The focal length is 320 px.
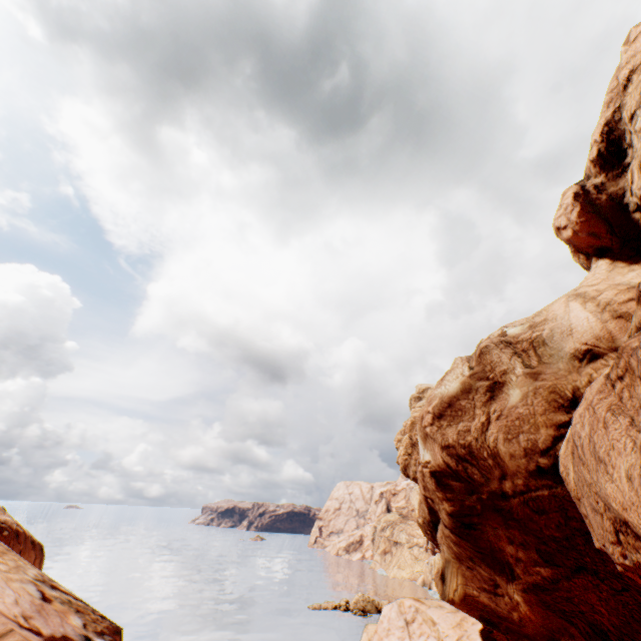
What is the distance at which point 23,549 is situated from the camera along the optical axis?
2050 centimetres

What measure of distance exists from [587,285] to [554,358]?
355cm

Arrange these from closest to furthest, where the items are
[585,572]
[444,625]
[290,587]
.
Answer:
[585,572]
[444,625]
[290,587]

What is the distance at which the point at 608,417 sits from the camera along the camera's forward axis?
32.5 ft

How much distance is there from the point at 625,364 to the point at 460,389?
8.90 metres

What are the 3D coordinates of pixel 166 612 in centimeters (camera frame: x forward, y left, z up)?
(5366, 2574, -4888)

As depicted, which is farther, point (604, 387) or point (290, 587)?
point (290, 587)

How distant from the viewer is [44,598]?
24.1 ft

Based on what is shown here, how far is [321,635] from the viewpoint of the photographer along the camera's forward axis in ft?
158

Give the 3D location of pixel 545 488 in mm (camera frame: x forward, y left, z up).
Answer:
(14367, -10079, -7520)

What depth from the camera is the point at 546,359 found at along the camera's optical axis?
1530 cm

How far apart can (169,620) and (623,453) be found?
2683 inches

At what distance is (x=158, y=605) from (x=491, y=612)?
213 ft

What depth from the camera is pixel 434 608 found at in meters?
24.2

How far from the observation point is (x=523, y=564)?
15.8 metres

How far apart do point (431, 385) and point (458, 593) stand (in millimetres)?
61639

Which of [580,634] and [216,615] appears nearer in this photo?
[580,634]

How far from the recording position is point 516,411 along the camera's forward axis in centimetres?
1561

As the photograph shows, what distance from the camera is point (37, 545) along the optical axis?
23.1 m

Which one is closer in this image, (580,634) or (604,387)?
(604,387)

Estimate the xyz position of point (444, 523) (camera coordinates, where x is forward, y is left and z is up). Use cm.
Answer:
(1880, -725, -1189)

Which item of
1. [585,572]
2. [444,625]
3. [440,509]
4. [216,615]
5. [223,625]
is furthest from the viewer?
[216,615]

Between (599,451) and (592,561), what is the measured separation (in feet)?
27.8
